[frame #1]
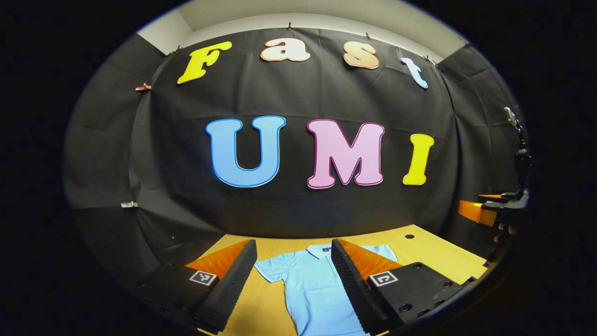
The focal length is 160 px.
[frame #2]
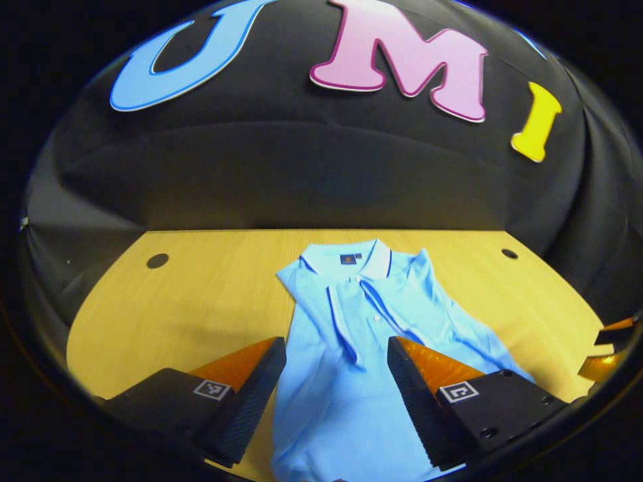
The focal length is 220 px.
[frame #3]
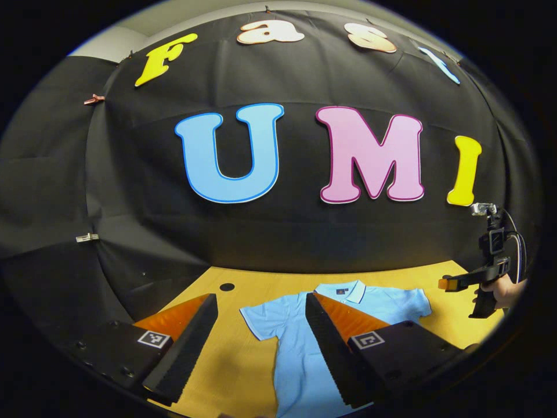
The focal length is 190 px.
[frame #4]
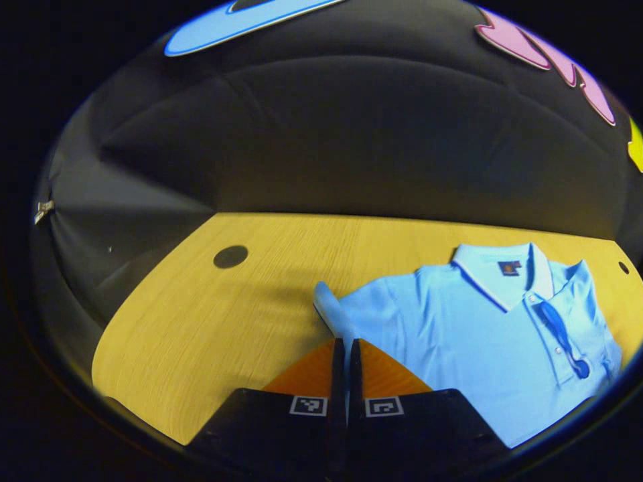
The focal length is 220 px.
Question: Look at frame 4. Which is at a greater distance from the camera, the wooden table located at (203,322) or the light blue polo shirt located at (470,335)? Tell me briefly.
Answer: The wooden table.

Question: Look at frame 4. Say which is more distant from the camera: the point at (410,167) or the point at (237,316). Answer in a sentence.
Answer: It would be the point at (410,167).

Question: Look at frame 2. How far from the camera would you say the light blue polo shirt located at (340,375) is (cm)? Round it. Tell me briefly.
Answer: Estimated at 18 cm.

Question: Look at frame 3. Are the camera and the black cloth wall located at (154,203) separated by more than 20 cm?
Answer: yes

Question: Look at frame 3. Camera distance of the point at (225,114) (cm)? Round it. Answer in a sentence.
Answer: It's roughly 45 cm from the lens.

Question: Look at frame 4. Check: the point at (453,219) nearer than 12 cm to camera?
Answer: no

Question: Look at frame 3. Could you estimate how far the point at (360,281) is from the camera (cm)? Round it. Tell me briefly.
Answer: 53 cm or so.

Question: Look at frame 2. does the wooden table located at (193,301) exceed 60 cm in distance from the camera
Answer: no

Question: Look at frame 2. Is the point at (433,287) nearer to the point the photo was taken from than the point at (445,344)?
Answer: no

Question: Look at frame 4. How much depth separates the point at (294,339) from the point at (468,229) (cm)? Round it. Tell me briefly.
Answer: Close to 11 cm.

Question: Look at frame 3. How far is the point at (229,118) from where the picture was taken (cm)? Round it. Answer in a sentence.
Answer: The camera is 46 cm from the point at (229,118).

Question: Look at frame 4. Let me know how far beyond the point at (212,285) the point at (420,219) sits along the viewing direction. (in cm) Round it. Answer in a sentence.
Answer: Depth difference is 8 cm.

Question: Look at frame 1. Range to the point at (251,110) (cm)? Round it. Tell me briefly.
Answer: Estimated at 57 cm.

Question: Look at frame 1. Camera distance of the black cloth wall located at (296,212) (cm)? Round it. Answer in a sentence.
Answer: Its depth is about 66 cm.

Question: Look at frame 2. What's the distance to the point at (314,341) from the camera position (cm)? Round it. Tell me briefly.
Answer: Looks like 21 cm.

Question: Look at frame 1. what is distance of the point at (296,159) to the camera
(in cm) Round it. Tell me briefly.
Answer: Roughly 62 cm from the viewpoint.

